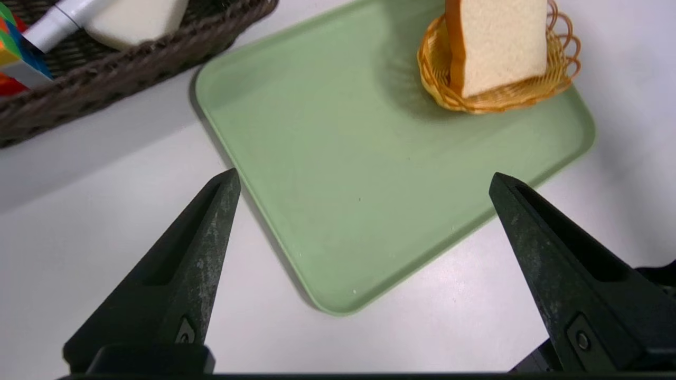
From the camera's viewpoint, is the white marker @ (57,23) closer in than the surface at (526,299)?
yes
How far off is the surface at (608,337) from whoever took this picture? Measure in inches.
2.7 inches
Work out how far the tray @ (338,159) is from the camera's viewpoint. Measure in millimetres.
336 millimetres
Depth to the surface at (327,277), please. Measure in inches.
12.5 inches
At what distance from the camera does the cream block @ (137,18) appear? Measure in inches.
10.7 inches
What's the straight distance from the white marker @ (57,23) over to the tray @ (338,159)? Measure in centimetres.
24.2 centimetres
